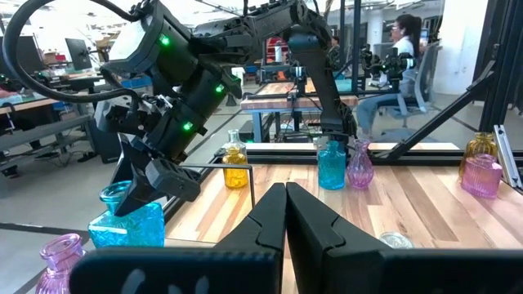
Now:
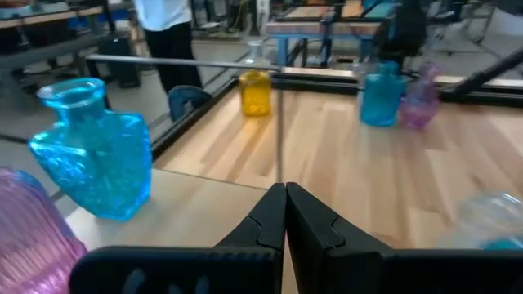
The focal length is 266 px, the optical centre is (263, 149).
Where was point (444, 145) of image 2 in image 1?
[381, 200]
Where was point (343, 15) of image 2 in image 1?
[306, 91]
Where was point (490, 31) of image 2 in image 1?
[434, 92]
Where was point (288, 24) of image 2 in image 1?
[260, 101]
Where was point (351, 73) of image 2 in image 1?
[312, 146]
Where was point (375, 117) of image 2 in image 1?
[329, 182]
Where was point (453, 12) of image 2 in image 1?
[392, 86]
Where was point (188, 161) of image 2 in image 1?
[185, 230]
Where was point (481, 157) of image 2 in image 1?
[406, 207]
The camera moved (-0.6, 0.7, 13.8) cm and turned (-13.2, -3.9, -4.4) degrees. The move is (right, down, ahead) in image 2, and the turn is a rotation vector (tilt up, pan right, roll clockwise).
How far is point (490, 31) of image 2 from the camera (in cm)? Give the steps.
Match in image 1: (434, 92)
Lens distortion: small
Corrected for the turn = (434, 92) rotated by (13.2, 3.9, 4.4) degrees = (483, 35)
Disparity in x = 483 - 490 = -7 px, too small to triangulate
Depth ~ 396.0 cm
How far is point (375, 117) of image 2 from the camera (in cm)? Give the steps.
Match in image 1: (329, 182)
Lens distortion: small
Corrected for the turn = (329, 182) rotated by (13.2, 3.9, 4.4) degrees = (348, 126)
Disparity in x = 348 - 375 = -27 px
Pixels from centre = 348 - 263 = 85 px
Depth = (focal length * move right - pixels from centre * move ahead) / disparity = (266 * (-0.6) - 85 * 13.8) / (-27) = (-159.6 - 1173) / (-27) = -1332.6 / (-27) = 49.4 cm
